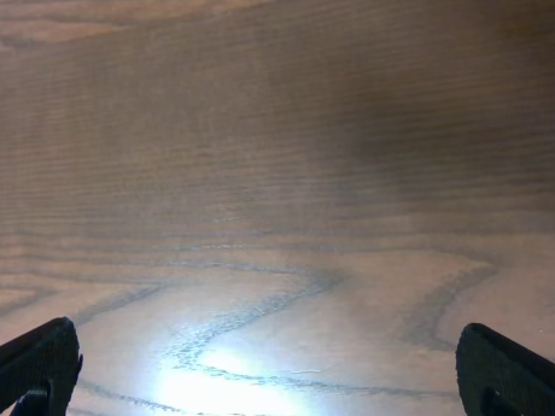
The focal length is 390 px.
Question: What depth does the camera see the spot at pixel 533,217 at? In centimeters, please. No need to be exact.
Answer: 22

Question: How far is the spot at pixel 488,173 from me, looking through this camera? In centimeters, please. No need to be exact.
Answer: 22

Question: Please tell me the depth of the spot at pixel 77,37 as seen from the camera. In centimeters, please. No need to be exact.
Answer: 28

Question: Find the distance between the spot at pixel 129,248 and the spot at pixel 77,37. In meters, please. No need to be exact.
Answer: 0.16

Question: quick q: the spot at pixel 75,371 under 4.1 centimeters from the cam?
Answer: No

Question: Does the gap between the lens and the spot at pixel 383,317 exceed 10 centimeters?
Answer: Yes

